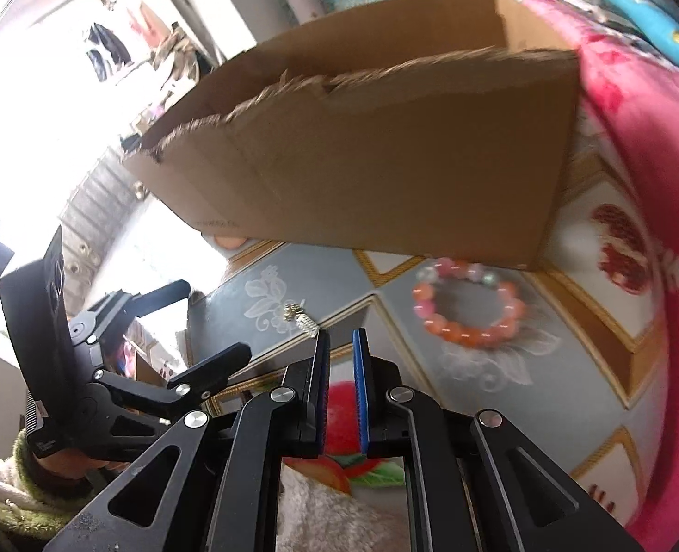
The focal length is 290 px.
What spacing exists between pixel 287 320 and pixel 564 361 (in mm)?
160

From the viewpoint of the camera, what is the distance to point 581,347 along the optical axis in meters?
0.098

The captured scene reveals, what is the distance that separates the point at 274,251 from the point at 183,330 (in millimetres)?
105

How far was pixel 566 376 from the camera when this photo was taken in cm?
9.6

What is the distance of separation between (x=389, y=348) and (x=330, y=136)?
105 millimetres

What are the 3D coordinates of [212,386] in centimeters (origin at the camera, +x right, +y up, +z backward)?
(-6.9, -6.0, -13.4)

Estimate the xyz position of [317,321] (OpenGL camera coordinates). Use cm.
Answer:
(-1.3, -2.7, -16.7)

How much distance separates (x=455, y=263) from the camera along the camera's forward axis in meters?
0.144

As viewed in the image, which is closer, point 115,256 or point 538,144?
point 538,144

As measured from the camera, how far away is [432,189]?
0.108 metres

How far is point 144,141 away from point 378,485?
0.311m

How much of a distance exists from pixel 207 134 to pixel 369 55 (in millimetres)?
224

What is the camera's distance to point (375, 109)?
8.3cm

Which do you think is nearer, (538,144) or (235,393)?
(538,144)

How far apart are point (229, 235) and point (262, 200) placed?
9.4 centimetres

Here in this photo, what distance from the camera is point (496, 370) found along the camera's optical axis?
0.114 meters

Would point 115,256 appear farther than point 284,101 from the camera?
Yes

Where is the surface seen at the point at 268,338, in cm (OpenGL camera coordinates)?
(-4.5, -4.0, -17.4)

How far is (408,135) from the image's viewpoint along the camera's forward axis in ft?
0.290

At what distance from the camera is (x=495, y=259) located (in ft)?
0.433

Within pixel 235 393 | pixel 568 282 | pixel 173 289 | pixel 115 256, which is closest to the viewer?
pixel 568 282

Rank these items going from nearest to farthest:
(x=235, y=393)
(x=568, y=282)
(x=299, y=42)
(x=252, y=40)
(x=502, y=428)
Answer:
(x=502, y=428), (x=568, y=282), (x=235, y=393), (x=299, y=42), (x=252, y=40)

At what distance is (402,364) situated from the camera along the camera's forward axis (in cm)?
13.5
